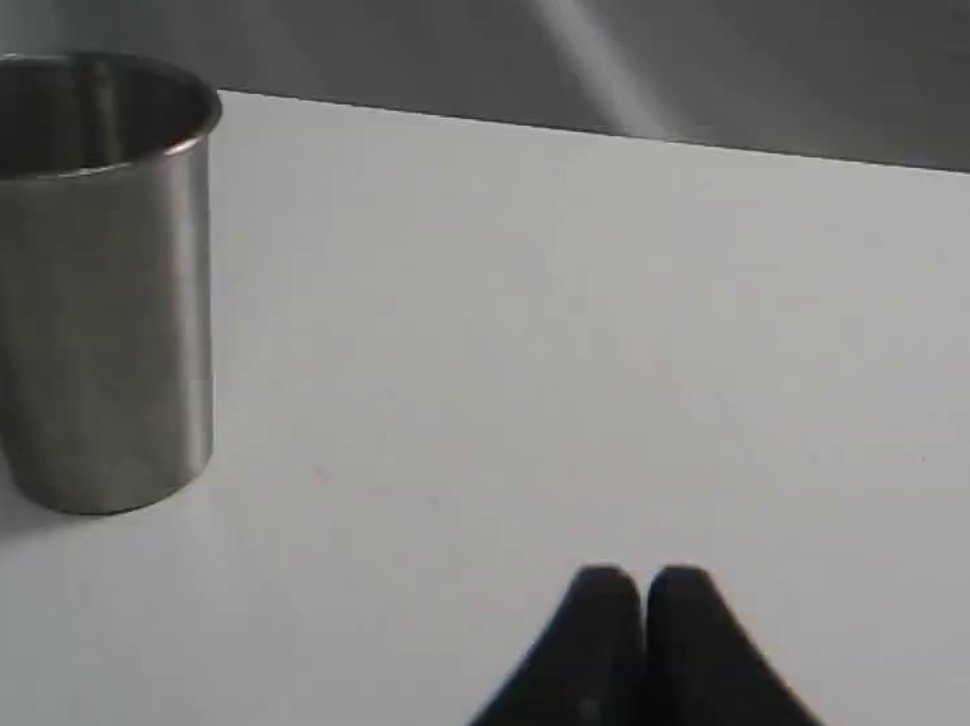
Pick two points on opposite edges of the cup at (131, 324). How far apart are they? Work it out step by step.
Physical span ~ 12.7 cm
Opposite edges: (16, 54), (196, 475)
Apparent span = sqrt((196 - 16)**2 + (475 - 54)**2) = 458 px
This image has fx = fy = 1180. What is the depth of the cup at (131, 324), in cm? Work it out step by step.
Depth = focal length * physical span / apparent span = 1180 * 12.7 / 458 = 32.7 cm
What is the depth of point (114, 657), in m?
0.296
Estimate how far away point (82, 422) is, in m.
0.317
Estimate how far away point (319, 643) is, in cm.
30.9
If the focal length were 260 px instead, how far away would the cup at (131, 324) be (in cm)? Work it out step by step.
Depth = focal length * physical span / apparent span = 260 * 12.7 / 458 = 7.2 cm
